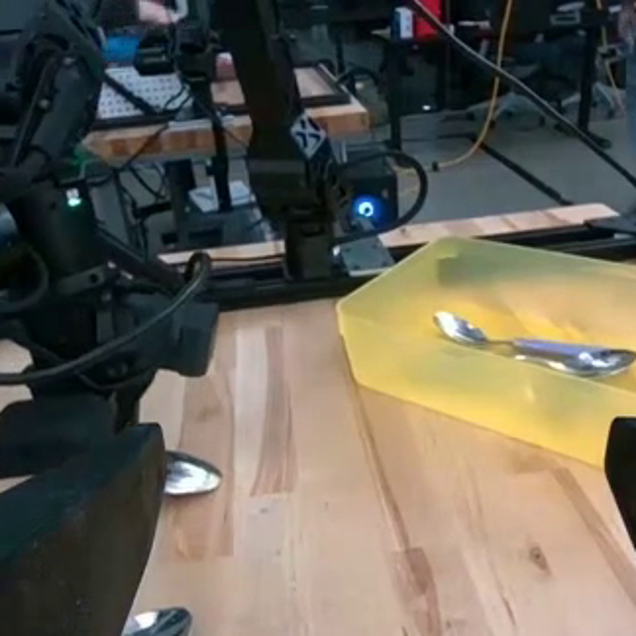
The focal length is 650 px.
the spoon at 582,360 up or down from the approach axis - down
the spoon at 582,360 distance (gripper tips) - 42.7 cm
